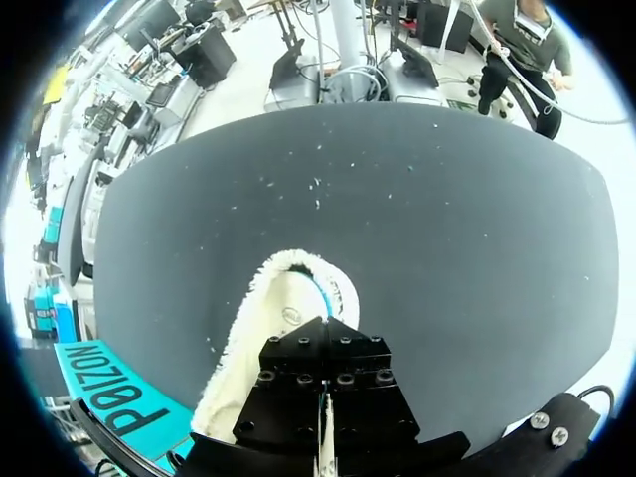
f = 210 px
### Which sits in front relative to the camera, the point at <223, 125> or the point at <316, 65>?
the point at <223, 125>

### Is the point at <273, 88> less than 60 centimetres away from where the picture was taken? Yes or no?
no

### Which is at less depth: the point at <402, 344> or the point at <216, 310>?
the point at <402, 344>

